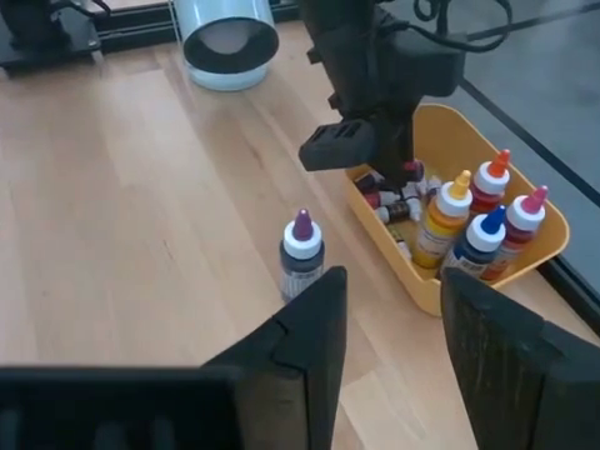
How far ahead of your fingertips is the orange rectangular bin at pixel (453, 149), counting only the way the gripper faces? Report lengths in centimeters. 35.1 centimeters.
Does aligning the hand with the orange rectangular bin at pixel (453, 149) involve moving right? Yes.
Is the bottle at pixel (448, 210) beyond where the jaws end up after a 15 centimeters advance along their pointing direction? Yes.
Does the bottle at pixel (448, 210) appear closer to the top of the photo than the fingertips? Yes.
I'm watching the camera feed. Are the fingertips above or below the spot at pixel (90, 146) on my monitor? Below.
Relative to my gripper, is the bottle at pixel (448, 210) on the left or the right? Right.
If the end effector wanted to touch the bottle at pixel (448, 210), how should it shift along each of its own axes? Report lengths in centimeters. Right by 6.6 centimeters, down by 5.3 centimeters and forward by 22.3 centimeters.
